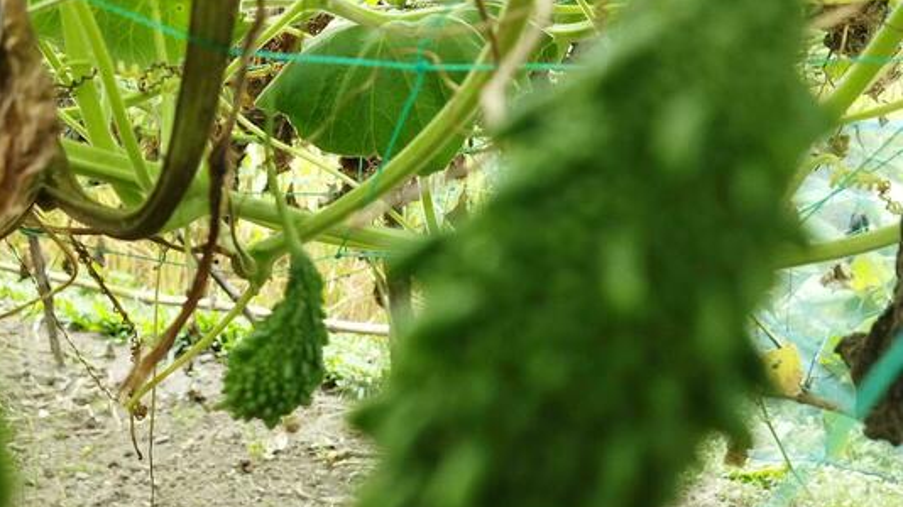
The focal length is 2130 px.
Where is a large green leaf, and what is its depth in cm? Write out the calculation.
Position in the image: (374, 85)
Edges: (268, 110), (481, 49)
Apparent span = √((481 − 268)² + (110 − 49)²) = 222 px
True span ≈ 10.7 cm
Distance = focal length × true span ÷ apparent span = 2130 × 10.7 ÷ 222 = 102.7 cm
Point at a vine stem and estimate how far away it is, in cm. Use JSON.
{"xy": [443, 117], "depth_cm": 64.6}
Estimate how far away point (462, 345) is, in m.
0.36
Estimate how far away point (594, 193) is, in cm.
36.3
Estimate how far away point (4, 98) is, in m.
0.57
